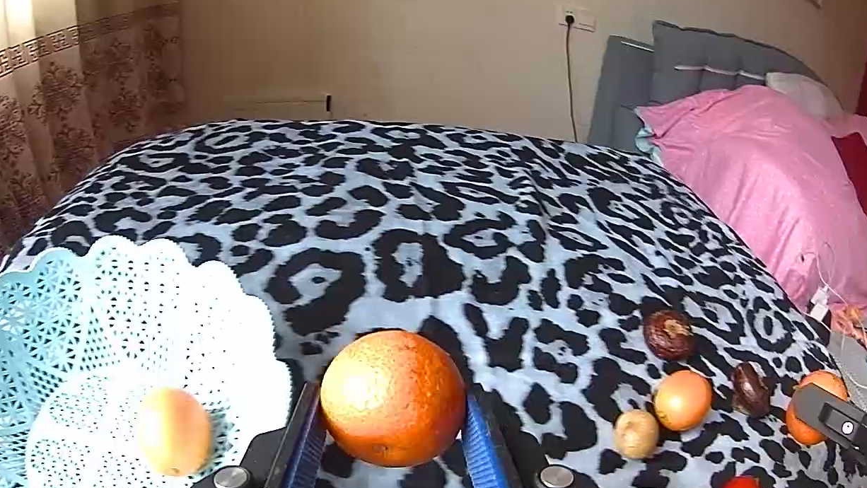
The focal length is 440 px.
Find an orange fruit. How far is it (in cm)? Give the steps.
Pixel: (392, 393)
Opposite edges: (321, 401), (464, 395)
Span in pixels = √((464 − 321)² + (401 − 395)²) = 143 px
Physical span ≈ 3.6 cm
Distance from the camera = focal length × physical span / span in pixels = 440 × 3.6 / 143 = 11.1 cm
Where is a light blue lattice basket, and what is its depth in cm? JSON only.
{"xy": [31, 390], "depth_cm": 19.1}
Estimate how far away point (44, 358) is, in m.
0.204
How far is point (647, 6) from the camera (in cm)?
133.7
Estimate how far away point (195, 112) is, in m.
1.522
